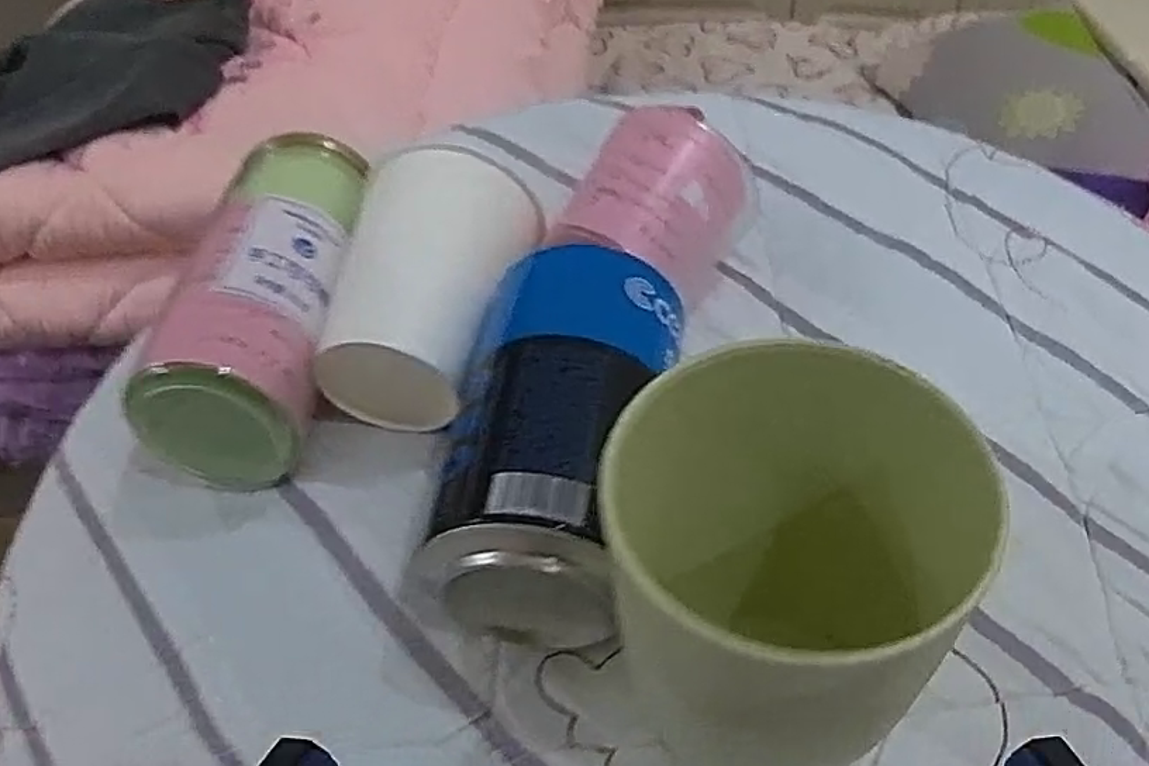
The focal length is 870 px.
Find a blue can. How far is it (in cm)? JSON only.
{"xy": [579, 327], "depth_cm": 24.7}
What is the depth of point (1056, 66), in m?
1.030
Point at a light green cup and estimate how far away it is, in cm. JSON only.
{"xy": [797, 504], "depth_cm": 20.9}
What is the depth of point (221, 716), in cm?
23.8
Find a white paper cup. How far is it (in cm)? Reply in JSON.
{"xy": [445, 218], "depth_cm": 28.1}
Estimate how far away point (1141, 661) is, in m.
0.245
